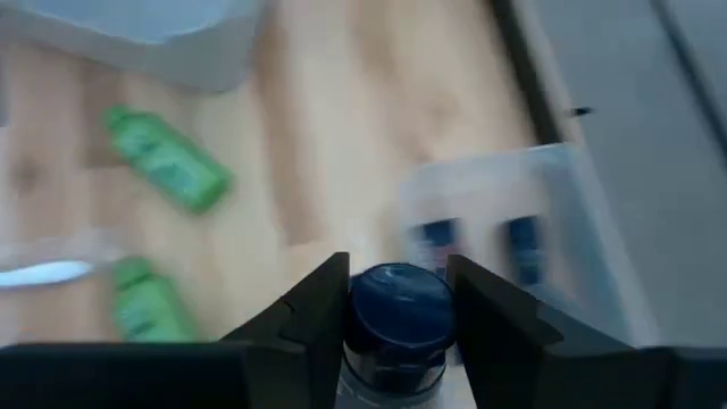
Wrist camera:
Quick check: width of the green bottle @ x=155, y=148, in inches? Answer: around 1.5 in
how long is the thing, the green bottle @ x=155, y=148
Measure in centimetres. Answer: around 10.2 cm
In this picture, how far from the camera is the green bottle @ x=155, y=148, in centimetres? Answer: around 25.3 cm
